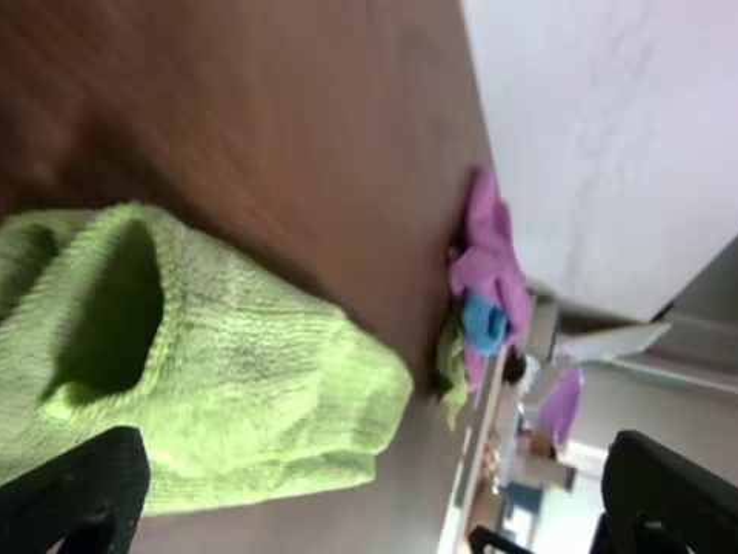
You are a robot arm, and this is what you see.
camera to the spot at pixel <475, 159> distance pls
593 mm
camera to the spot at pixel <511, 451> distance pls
1474 mm
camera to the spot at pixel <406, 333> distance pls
476 mm
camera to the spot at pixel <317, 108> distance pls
247 mm
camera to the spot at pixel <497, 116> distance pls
631 mm
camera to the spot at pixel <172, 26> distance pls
158 mm
